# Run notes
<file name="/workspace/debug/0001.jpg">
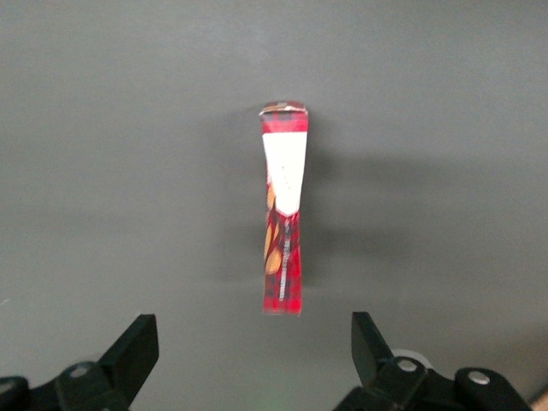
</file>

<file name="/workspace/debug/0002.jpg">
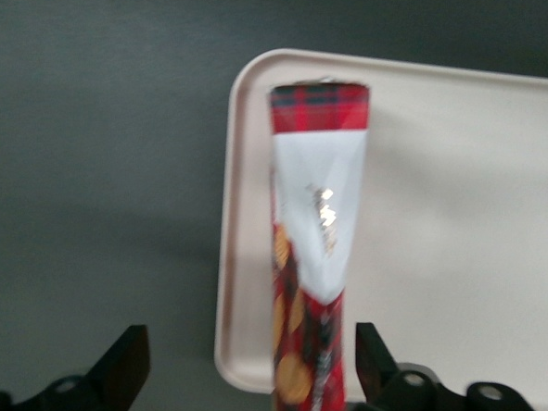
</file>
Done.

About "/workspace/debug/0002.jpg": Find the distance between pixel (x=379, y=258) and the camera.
10.8 inches
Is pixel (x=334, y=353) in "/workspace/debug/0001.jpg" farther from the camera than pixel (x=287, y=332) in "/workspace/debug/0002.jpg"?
yes
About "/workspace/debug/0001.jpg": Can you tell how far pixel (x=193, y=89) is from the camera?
15.0 inches
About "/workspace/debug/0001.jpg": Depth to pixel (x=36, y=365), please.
21.5 inches
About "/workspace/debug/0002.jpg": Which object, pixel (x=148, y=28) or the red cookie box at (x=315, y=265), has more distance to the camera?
pixel (x=148, y=28)
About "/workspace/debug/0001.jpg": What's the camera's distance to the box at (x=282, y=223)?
12.5 inches
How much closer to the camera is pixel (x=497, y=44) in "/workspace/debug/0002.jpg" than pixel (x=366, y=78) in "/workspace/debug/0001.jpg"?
5.3 inches
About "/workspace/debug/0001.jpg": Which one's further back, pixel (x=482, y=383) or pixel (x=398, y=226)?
pixel (x=398, y=226)
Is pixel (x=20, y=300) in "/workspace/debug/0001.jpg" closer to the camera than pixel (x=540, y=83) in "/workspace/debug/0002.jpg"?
no
